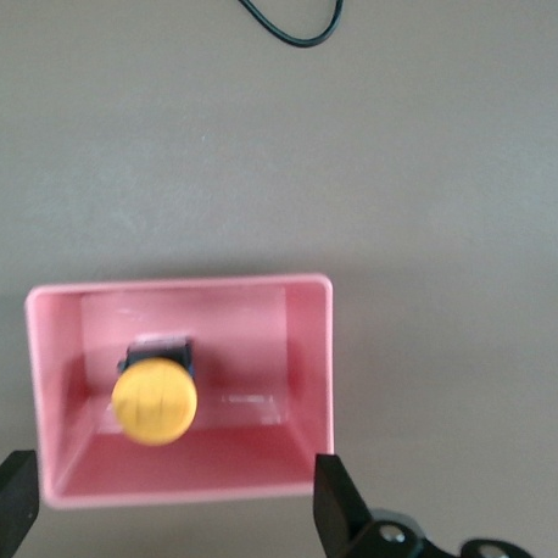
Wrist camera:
jaw tips to the pink tray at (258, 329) forward along the gripper's axis: 13.5 centimeters.
depth at the yellow button: 21.5 centimeters.
the pink tray horizontal offset from tool tip: 4.2 centimeters right.
the yellow button in-plane fingertip correction: 1.4 centimeters left, 0.7 centimeters up.
